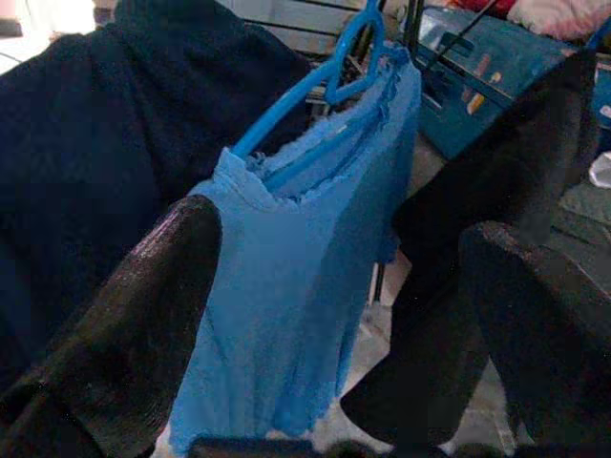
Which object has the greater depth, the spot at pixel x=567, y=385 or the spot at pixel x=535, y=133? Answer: spot at pixel x=535, y=133
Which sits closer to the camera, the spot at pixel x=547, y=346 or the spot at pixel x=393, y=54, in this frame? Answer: spot at pixel x=547, y=346
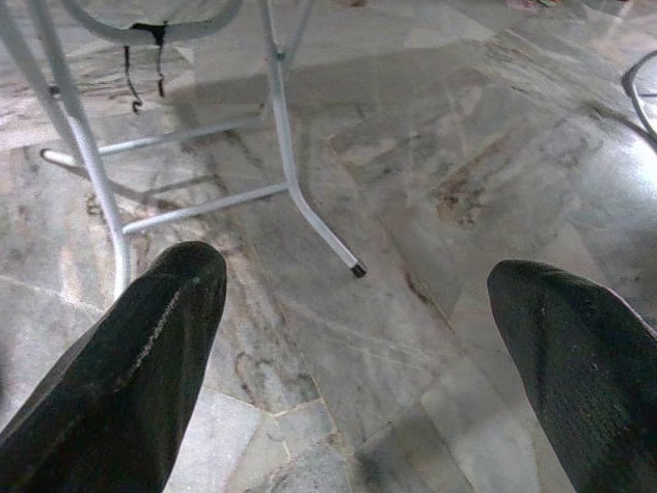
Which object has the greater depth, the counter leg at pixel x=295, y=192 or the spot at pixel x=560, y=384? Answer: counter leg at pixel x=295, y=192
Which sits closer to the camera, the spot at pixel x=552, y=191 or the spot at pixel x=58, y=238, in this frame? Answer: spot at pixel x=58, y=238
